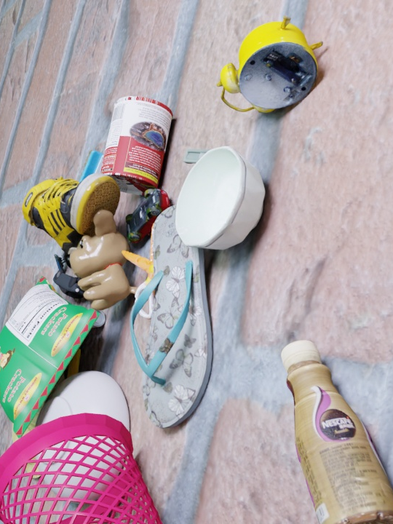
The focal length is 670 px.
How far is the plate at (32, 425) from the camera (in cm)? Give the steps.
Opposite edges: (70, 372), (30, 472)
Actual size ~ 17.0 cm
Size in pixels = sqrt((70 - 30)**2 + (472 - 372)**2) = 108 px
Distance = focal length * actual size / size in pixels = 670 * 17.0 / 108 = 105.5 cm
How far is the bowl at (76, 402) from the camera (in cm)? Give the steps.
Opposite edges: (83, 371), (83, 499)
Actual size ~ 17.1 cm
Size in pixels = 499 - 371 = 128 px
Distance = focal length * actual size / size in pixels = 670 * 17.1 / 128 = 89.5 cm
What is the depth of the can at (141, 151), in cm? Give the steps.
Opposite edges: (144, 97), (125, 192)
Actual size ~ 13.9 cm
Size in pixels = sqrt((144 - 125)**2 + (192 - 97)**2) = 97 px
Distance = focal length * actual size / size in pixels = 670 * 13.9 / 97 = 96.0 cm
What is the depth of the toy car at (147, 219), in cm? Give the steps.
Opposite edges: (164, 191), (128, 241)
Actual size ~ 8.6 cm
Size in pixels = sqrt((164 - 128)**2 + (241 - 191)**2) = 62 px
Distance = focal length * actual size / size in pixels = 670 * 8.6 / 62 = 92.9 cm
